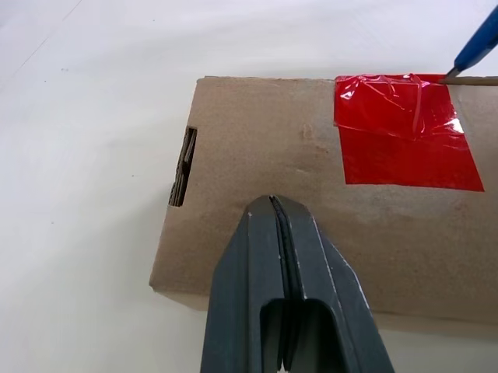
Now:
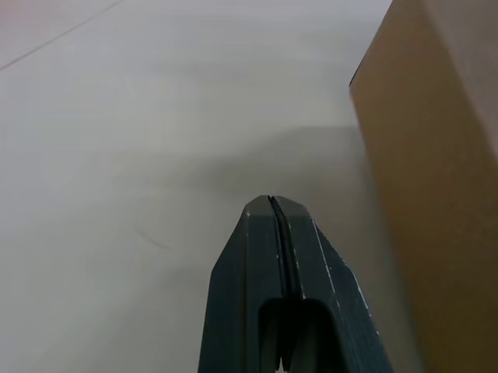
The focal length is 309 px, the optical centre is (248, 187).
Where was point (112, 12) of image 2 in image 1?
out of view
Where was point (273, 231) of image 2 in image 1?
on the gripper
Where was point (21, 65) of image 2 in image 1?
out of view
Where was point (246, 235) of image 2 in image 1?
on the gripper
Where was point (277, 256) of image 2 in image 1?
on the gripper
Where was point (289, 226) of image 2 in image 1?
on the gripper
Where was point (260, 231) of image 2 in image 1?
on the gripper
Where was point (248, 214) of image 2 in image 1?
on the gripper
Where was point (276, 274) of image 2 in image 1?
on the gripper
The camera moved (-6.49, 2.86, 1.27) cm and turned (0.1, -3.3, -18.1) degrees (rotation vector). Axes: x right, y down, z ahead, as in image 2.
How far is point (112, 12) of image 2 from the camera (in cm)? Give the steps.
Match in image 1: out of view, so can't triangulate
Estimated depth ~ 23.6 cm
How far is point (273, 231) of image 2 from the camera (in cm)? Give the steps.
Match in image 1: it moves with the camera, so can't triangulate
Estimated depth ~ 6.9 cm
